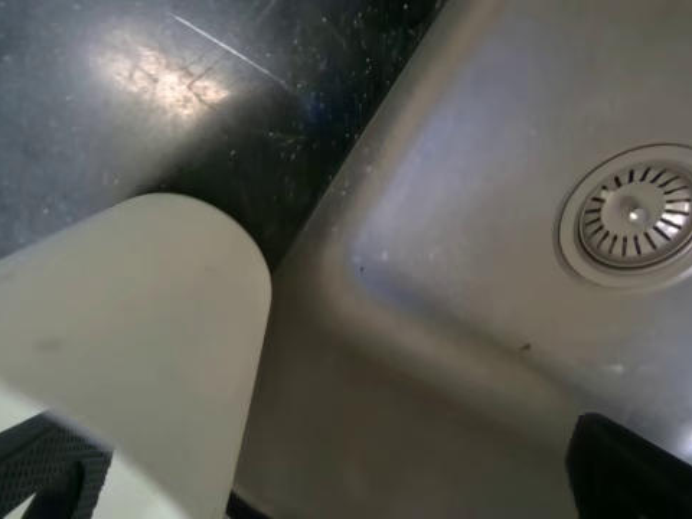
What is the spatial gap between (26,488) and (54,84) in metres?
0.11

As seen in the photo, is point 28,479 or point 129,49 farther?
point 129,49

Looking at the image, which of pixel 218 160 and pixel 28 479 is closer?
pixel 28 479

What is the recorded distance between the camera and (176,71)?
128 mm

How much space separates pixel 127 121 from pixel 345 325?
0.323 ft

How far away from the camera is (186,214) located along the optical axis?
0.447ft

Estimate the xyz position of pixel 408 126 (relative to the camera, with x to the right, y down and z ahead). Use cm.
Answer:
(1.8, -3.8, 13.3)

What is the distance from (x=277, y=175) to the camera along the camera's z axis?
0.465 feet

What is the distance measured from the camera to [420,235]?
5.98 inches

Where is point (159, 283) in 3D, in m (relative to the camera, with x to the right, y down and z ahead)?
(-0.041, 0.005, 0.103)

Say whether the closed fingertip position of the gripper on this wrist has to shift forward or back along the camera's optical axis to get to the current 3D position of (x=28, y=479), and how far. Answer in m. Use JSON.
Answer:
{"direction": "back", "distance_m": 0.026}

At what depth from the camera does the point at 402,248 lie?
0.509 ft

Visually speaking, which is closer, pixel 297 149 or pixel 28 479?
pixel 28 479

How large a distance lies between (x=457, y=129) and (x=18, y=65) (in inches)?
4.92

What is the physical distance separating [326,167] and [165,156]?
49 mm

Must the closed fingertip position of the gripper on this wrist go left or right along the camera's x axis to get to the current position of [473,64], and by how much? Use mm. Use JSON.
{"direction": "right", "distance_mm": 34}

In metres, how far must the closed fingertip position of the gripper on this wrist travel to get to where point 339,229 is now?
0.07

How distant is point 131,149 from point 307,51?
0.203 ft

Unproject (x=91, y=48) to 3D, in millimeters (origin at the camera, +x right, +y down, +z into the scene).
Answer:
(-69, -57, 127)

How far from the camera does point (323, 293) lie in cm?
16.7

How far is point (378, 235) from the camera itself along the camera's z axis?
154 millimetres

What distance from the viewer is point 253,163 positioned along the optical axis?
5.53 inches

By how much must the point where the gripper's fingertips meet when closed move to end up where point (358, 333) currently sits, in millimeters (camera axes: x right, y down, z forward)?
(5, -2, 80)

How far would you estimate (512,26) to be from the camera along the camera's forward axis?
0.391 ft

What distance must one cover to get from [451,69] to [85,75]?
10.1 centimetres
